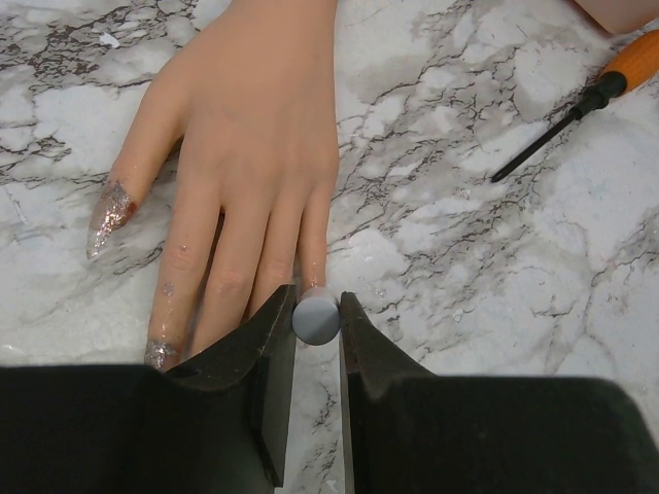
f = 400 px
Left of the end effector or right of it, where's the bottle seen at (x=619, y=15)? right
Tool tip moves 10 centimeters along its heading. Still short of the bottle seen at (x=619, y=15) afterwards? Yep.
